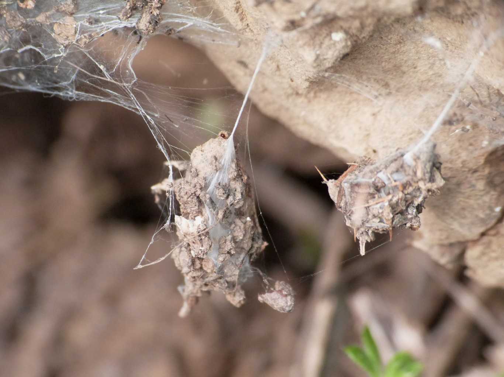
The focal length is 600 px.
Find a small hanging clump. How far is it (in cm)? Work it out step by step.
Position in the image: (214, 224)
Opposite edges: (211, 139), (217, 290)
Size in pixels = √((217 - 211)² + (290 - 139)²) = 151 px
Physical size ≈ 1.9 cm
Depth = focal length × physical size / size in pixels = 600 × 1.9 / 151 = 7.5 cm
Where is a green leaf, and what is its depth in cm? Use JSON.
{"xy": [371, 348], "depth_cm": 9.8}
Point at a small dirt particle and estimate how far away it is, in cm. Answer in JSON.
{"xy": [279, 297], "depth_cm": 8.0}
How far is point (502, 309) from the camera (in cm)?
13.1
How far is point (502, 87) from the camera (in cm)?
6.9
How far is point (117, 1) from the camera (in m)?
0.083
